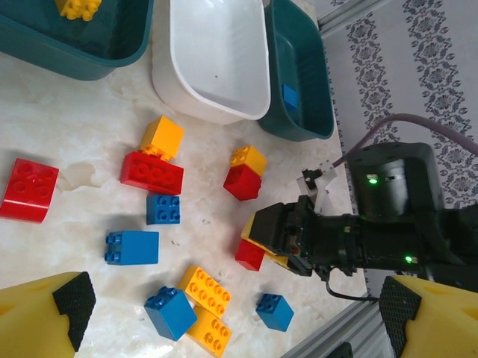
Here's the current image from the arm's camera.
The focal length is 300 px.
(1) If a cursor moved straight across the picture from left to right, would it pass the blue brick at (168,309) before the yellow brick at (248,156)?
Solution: Yes.
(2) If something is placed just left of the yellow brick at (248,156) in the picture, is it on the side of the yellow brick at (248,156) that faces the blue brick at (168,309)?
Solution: Yes.
